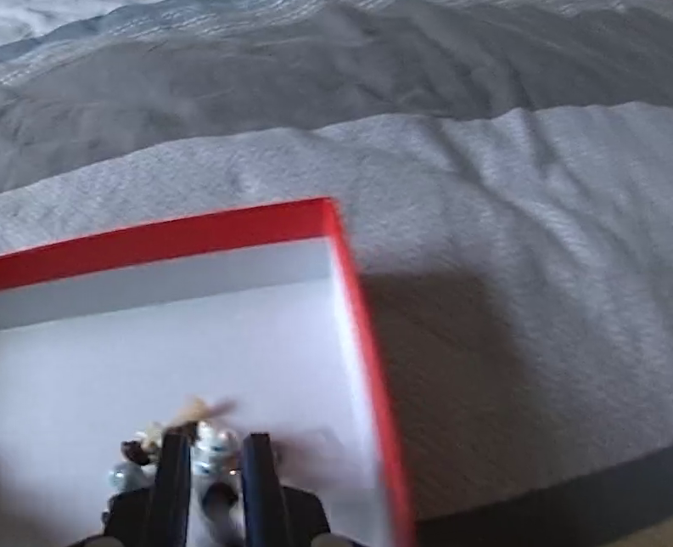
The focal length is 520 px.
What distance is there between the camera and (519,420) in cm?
15.5

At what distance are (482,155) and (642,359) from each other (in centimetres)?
11.7

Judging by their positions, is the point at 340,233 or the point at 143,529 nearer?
the point at 143,529

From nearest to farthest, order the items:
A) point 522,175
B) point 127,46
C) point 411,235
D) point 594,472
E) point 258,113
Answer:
point 594,472
point 411,235
point 522,175
point 258,113
point 127,46

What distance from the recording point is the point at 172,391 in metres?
0.16

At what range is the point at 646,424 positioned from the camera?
151 mm

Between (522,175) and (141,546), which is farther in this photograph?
(522,175)

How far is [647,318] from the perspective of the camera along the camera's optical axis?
17.7 centimetres

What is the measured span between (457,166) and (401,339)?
0.10 meters

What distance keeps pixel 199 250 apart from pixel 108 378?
0.06 m

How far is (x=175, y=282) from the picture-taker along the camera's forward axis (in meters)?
0.18

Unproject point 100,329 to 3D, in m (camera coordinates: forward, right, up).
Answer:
(0.176, -0.086, -0.020)

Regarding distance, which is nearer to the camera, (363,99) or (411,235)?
(411,235)

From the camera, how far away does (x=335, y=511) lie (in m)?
0.14

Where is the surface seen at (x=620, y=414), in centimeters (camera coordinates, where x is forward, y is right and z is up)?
(15.4, 9.9, -4.4)

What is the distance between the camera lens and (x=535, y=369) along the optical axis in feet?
0.54

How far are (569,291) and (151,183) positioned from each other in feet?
0.60

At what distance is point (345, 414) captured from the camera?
6.08 inches

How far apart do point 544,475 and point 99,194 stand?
0.21 metres

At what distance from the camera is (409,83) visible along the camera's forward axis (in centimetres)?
27.6

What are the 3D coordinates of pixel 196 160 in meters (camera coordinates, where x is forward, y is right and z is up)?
(0.232, -0.063, 0.053)

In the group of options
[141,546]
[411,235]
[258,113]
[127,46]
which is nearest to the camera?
[141,546]

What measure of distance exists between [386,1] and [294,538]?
381 millimetres
